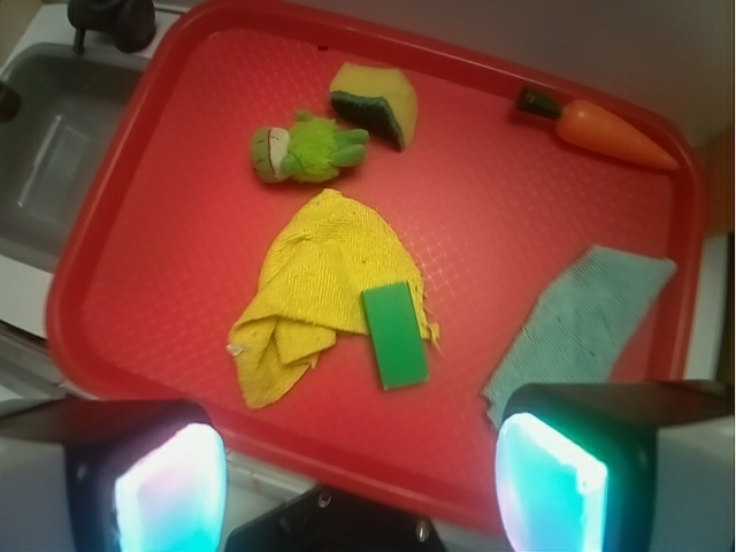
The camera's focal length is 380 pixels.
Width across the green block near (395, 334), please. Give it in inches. 1.1 in
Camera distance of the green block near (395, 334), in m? 0.227 m
